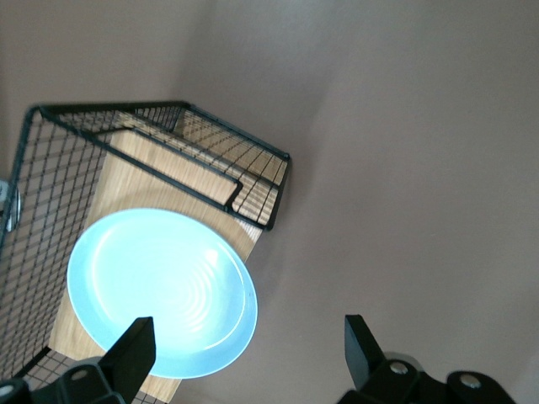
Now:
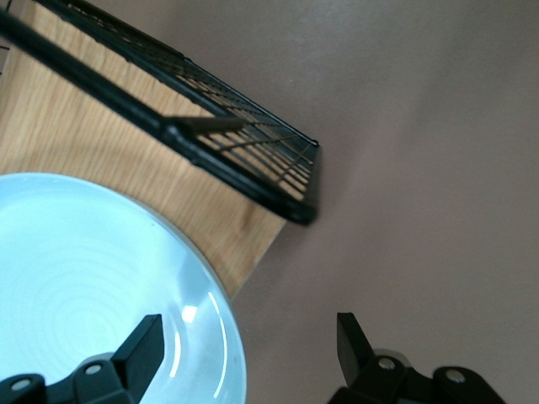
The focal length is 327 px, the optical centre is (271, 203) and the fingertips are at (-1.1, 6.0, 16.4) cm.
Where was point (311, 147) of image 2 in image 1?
[282, 162]
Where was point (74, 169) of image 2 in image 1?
[150, 202]
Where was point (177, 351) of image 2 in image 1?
[217, 294]
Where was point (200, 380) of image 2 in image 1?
[231, 309]
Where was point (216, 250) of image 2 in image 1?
[233, 238]
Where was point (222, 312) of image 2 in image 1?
[240, 269]
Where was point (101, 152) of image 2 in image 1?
[165, 191]
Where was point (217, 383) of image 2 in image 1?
[241, 309]
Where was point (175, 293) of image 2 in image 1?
[214, 262]
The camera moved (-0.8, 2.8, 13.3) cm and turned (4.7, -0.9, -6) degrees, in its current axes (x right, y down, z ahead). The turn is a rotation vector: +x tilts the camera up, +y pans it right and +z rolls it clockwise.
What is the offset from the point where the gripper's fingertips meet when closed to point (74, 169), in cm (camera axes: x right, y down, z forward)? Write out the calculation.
Match in image 1: (150, 202)
Lens distortion: small
Without the rotation = (150, 202) rotated by (-4.7, 0.9, 6) degrees = (155, 216)
Disparity in x = 155 - 74 = 81 px
Pixels from centre = 155 - 271 = -116 px
Depth = (focal length × move right - pixels from centre × move ahead) / disparity = (327 × (-0.8) - (-116) × 13.3) / 81 = (-261.6 - (-1542.8)) / 81 = 1281.2 / 81 = 15.8 cm
Right of the camera = (x - centre x) × depth / focal length = (74 - 271) × 15.8 / 327 = -9.5 cm
Down from the camera = (y - centre y) × depth / focal length = (169 - 203) × 15.8 / 327 = -1.6 cm
From the fingertips = (right, down, depth) - fingertips = (-9.5, -1.6, 15.8) - (-1.1, 6.0, 16.4) = (-8.4, -7.6, -0.6) cm
Between the fingers? no
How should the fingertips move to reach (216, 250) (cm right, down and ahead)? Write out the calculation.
Match in image 1: (233, 238)
Lens distortion: small, but the parallax is too slight for a reliable depth
Depth by eye ≈ 15.7 cm
Right of the camera = (x - centre x) × depth / focal length = (216 - 271) × 15.7 / 327 = -2.6 cm
Down from the camera = (y - centre y) × depth / focal length = (250 - 203) × 15.7 / 327 = 2.3 cm
From the fingertips = (right, down, depth) - fingertips = (-2.6, 2.3, 15.7) - (-1.1, 6.0, 16.4) = (-1.5, -3.7, -0.7) cm
Between the fingers? no
